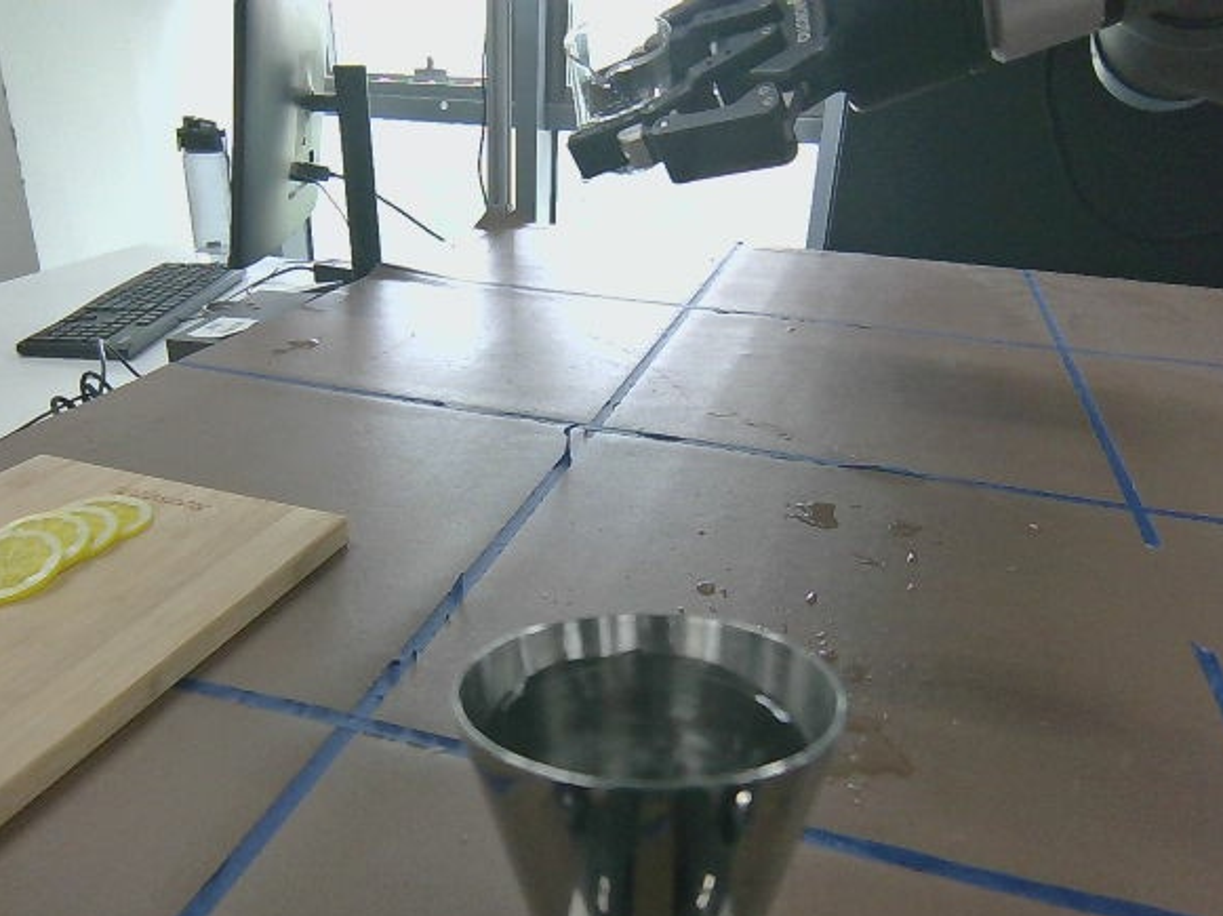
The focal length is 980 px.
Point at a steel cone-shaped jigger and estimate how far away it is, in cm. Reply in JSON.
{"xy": [649, 752], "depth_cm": 14.5}
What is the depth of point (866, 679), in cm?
49.7
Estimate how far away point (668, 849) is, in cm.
11.4
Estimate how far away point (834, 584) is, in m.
0.580
